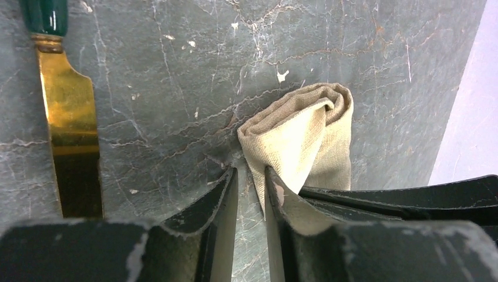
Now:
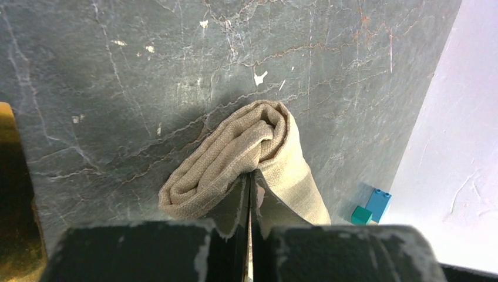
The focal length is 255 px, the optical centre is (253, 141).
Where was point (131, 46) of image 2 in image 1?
[178, 40]
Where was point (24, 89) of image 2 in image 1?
[101, 68]
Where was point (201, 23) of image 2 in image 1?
[232, 25]
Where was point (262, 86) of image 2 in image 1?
[284, 84]
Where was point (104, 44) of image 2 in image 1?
[158, 38]
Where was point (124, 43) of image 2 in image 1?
[173, 38]
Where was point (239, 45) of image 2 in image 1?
[264, 45]
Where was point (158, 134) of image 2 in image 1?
[195, 117]
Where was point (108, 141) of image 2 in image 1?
[156, 119]
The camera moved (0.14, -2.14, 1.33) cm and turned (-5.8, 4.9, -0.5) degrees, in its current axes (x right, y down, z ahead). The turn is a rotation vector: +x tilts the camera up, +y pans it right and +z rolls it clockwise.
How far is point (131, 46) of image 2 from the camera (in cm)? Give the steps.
Same point in image 1: (178, 40)
Lens distortion: small
Corrected for the turn = (178, 40) rotated by (5.8, -4.9, 0.5) degrees = (150, 4)
Parallax in y = 4 - 46 = -42 px
Pixels from centre = 4 - 141 = -137 px
Depth = (focal length * move down - pixels from centre * move ahead) / parallax = (255 * (-2.14) - (-137) * 1.33) / (-42) = (-545.7 - (-182.21)) / (-42) = -363.49 / (-42) = 8.7 cm
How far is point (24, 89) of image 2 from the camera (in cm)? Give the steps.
Same point in image 1: (101, 68)
Lens distortion: small
Corrected for the turn = (101, 68) rotated by (5.8, -4.9, 0.5) degrees = (64, 32)
Parallax in y = 32 - 89 = -57 px
Pixels from centre = 32 - 141 = -109 px
Depth = (focal length * move down - pixels from centre * move ahead) / parallax = (255 * (-2.14) - (-109) * 1.33) / (-57) = (-545.7 - (-144.97)) / (-57) = -400.73 / (-57) = 7.0 cm
